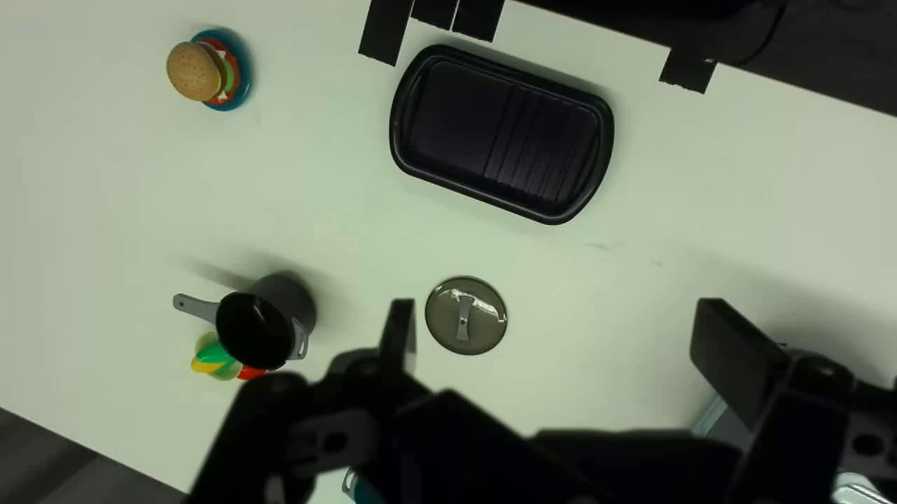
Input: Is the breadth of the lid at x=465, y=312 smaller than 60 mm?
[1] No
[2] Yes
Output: [1] No
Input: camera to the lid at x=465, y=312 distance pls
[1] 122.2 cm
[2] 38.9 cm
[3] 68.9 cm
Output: [3] 68.9 cm
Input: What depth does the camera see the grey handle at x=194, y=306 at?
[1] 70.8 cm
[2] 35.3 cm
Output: [1] 70.8 cm
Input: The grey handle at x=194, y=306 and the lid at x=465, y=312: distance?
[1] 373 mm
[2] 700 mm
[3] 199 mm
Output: [1] 373 mm
